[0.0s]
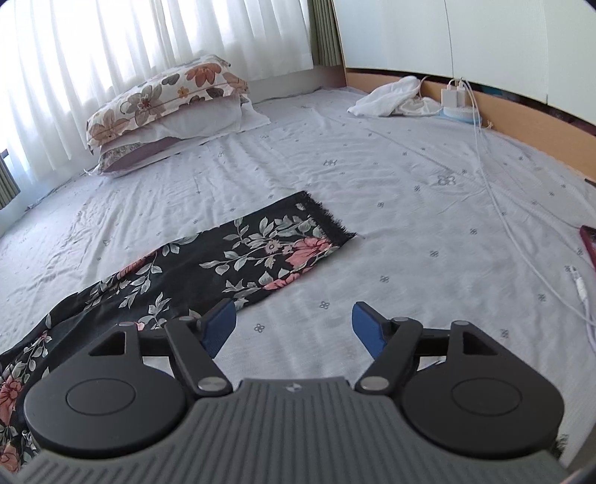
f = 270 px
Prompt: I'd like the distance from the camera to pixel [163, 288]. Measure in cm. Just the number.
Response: 38.3

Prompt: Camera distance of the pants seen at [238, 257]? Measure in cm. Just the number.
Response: 42.6

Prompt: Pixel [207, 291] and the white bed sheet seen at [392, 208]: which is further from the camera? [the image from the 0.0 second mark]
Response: white bed sheet seen at [392, 208]

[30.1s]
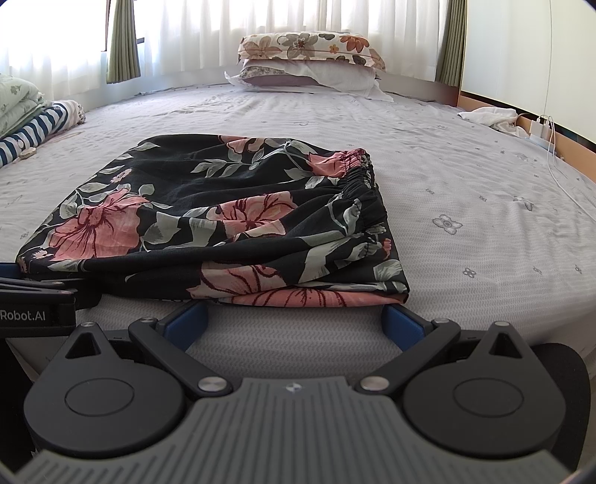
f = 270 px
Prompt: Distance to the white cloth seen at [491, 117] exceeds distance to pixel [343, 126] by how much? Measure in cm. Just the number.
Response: 31.3

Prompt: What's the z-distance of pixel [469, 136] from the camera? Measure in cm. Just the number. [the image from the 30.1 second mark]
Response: 64.3

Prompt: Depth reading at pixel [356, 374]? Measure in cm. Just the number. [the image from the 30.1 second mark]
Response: 11.9

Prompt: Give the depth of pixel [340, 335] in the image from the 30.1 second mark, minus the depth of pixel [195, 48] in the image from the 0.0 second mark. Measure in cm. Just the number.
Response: -105.2

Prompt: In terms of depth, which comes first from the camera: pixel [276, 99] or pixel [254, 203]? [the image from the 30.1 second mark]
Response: pixel [254, 203]

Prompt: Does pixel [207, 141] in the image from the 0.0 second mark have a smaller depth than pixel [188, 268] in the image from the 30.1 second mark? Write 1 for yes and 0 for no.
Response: 0

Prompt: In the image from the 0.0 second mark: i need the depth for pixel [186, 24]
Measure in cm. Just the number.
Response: 108.4

